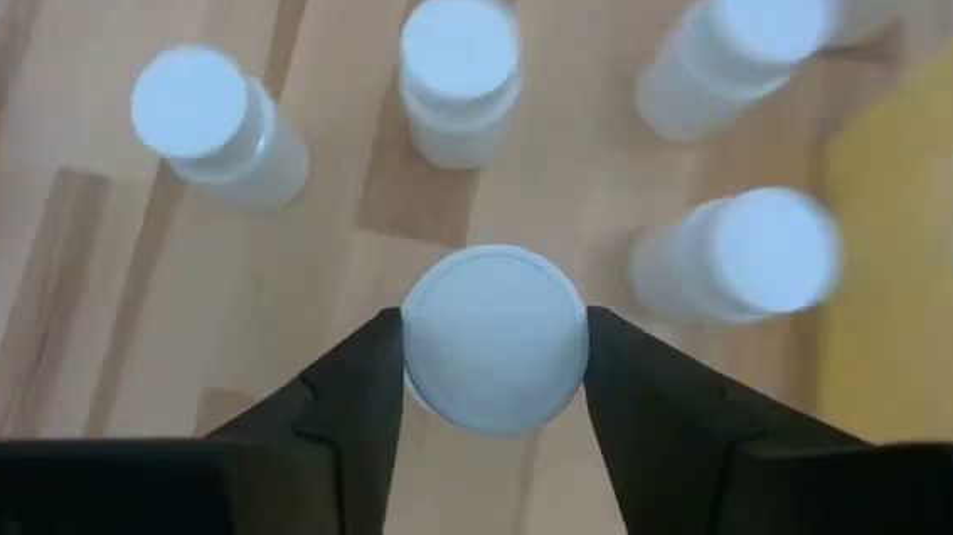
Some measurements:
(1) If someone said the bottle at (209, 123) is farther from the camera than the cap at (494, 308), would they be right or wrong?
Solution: right
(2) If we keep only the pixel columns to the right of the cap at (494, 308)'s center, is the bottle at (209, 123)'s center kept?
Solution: no
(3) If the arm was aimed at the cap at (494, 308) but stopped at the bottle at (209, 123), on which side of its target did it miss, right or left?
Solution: left
